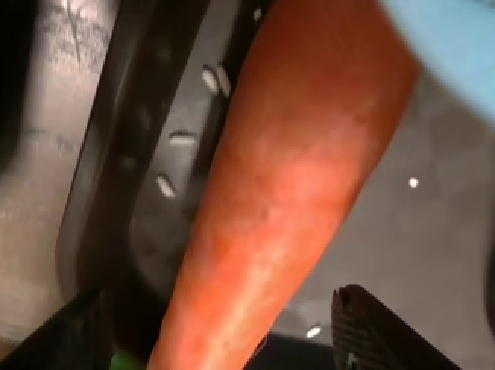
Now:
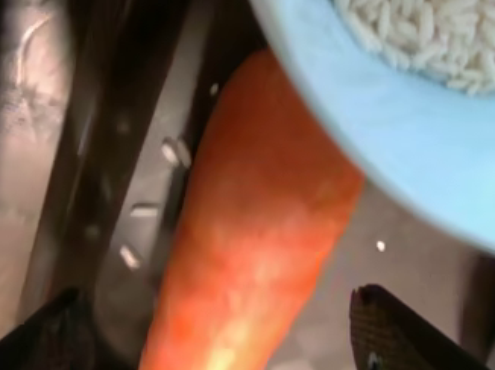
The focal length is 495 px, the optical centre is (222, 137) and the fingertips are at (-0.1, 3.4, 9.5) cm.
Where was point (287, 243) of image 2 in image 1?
[331, 158]
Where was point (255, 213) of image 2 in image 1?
[299, 128]
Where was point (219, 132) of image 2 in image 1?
[265, 49]
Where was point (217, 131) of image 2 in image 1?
[263, 48]
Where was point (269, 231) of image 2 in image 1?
[313, 147]
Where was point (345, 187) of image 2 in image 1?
[393, 102]
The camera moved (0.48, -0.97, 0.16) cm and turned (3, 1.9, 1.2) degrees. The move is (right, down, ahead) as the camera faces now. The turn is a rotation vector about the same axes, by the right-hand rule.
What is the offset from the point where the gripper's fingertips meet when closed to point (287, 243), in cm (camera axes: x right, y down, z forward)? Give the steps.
In image 1: (331, 158)
Lens distortion: small
With the camera's turn undone = (331, 158) rotated by (-3, -1.9, -1.2) degrees = (315, 182)
Parallax in y = 182 - 243 = -61 px
Pixels from centre = 182 - 137 = 45 px
Depth = (focal length * move down - pixels from centre * move ahead) / parallax = (495 * (-0.97) - 45 * 0.16) / (-61) = (-480.15 - 7.2) / (-61) = -487.35 / (-61) = 8.0 cm
Right of the camera = (x - centre x) * depth / focal length = (287 - 222) * 8.0 / 495 = 1.1 cm
Down from the camera = (y - centre y) * depth / focal length = (243 - 137) * 8.0 / 495 = 1.7 cm
Offset = (right, down, depth) - fingertips = (1.1, 1.7, 8.0) - (-0.1, 3.4, 9.5) = (1.2, -1.7, -1.5) cm
If I closed now, would that point be between the fingertips? no
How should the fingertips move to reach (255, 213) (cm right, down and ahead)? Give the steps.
In image 1: (299, 128)
Lens distortion: small
With the camera's turn undone = (299, 128) rotated by (-3, -1.9, -1.2) degrees = (282, 152)
Parallax in y = 152 - 213 = -61 px
Pixels from centre = 152 - 137 = 15 px
Depth = (focal length * move down - pixels from centre * move ahead) / parallax = (495 * (-0.97) - 15 * 0.16) / (-61) = (-480.15 - 2.4) / (-61) = -482.55 / (-61) = 7.9 cm
Right of the camera = (x - centre x) * depth / focal length = (255 - 222) * 7.9 / 495 = 0.5 cm
Down from the camera = (y - centre y) * depth / focal length = (213 - 137) * 7.9 / 495 = 1.2 cm
Offset = (right, down, depth) - fingertips = (0.5, 1.2, 7.9) - (-0.1, 3.4, 9.5) = (0.6, -2.2, -1.6) cm
If I closed now, would that point be between the fingertips? no
